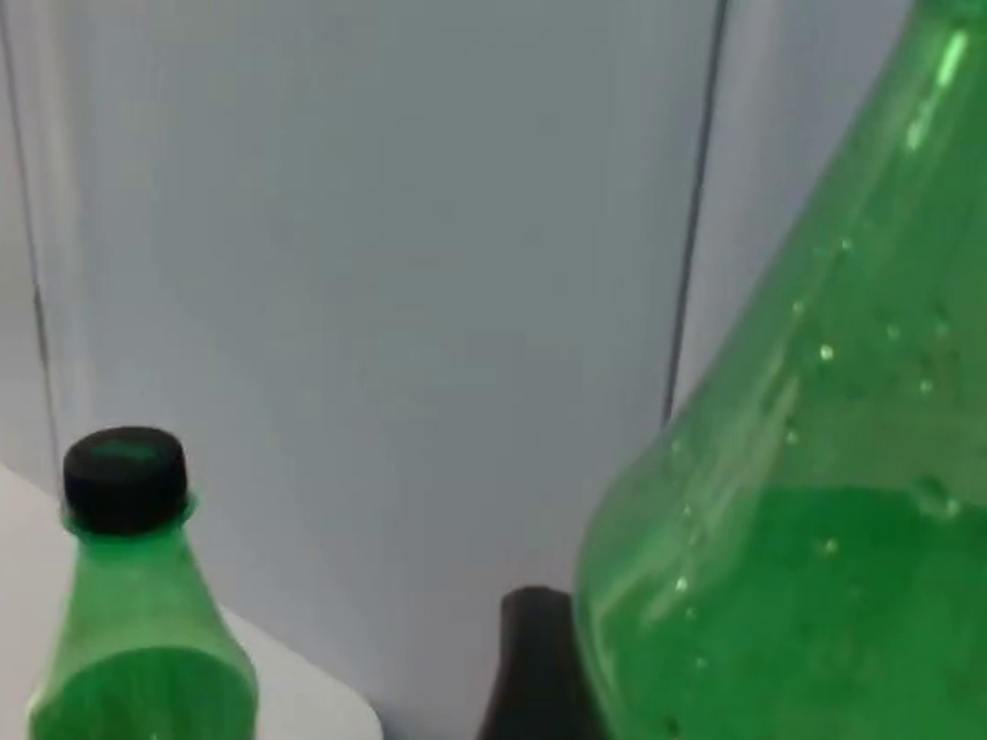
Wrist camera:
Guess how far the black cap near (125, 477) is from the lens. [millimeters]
268 mm
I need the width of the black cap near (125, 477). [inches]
1.1 in
